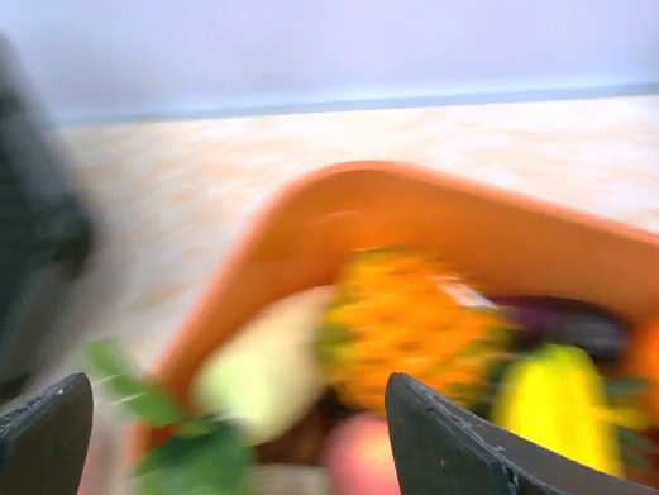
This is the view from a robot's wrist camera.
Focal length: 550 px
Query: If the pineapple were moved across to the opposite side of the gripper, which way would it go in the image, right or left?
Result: Left
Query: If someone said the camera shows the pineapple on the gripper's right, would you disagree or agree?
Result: Agree
